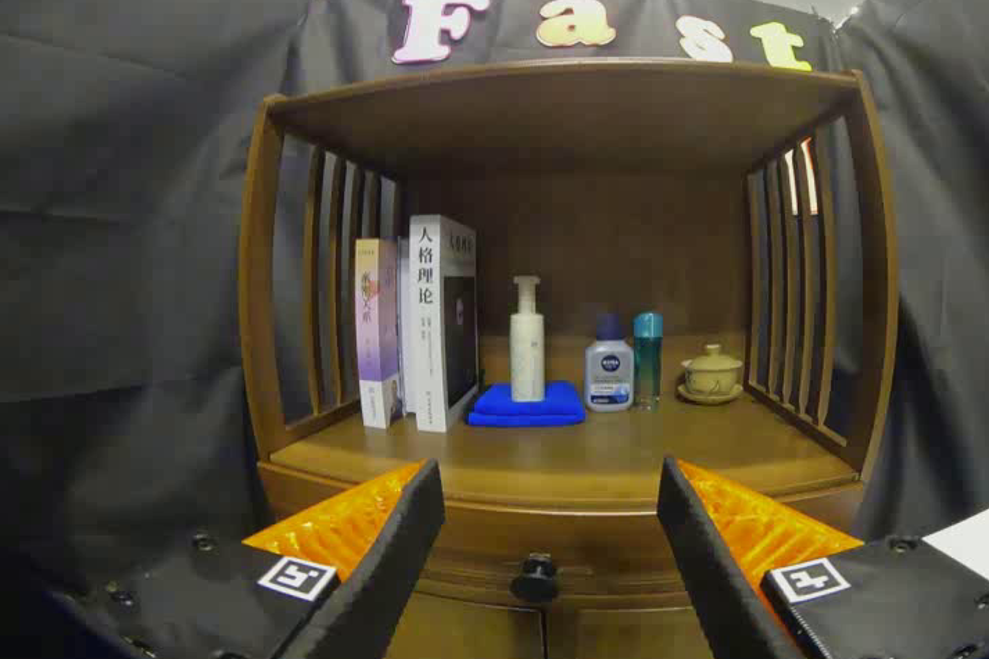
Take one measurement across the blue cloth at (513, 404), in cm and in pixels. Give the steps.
Physical span ≈ 12.5 cm
Opposite edges: (473, 406), (581, 403)
Apparent span = √((581 - 473)² + (406 - 403)²) = 108 px
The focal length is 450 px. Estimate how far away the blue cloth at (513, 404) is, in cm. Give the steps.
Distance = focal length · physical span / apparent span = 450 · 12.5 / 108 = 52.1 cm
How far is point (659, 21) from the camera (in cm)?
118.9
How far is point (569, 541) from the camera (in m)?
0.302
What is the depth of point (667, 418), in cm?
51.7
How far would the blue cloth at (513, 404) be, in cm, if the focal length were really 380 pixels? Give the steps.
Distance = focal length · physical span / apparent span = 380 · 12.5 / 108 = 44.0 cm
